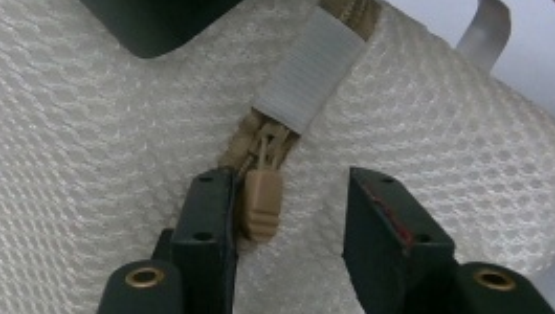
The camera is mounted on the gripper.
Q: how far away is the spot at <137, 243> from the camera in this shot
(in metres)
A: Looks like 0.127 m.
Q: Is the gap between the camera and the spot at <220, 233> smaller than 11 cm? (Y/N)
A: Y
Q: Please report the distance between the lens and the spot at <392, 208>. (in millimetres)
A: The depth is 85 mm.
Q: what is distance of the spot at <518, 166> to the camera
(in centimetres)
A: 13.4 cm or so.
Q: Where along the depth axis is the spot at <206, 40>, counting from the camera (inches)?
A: Its depth is about 4.9 in.
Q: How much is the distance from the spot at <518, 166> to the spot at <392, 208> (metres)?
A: approx 0.068 m
